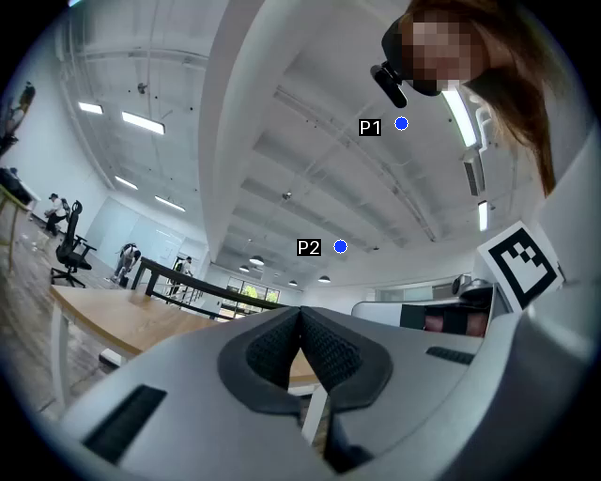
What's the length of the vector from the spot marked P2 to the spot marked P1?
4.6 m
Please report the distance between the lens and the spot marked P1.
1.6 m
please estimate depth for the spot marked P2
5.6 m
